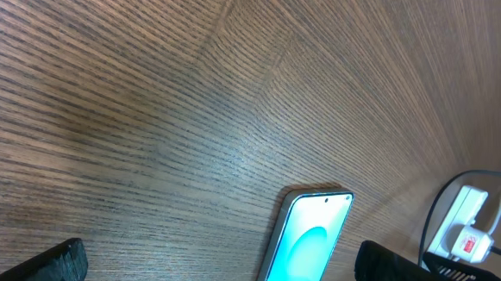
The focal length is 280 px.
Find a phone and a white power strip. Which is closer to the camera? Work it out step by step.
Phone: at (316, 209), depth ≈ 18.4 cm
White power strip: at (471, 197), depth ≈ 42.2 cm
Comparison: 18.4 < 42.2
Closer: phone
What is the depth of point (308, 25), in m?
0.14
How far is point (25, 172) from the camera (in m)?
0.09
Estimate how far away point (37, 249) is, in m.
0.10
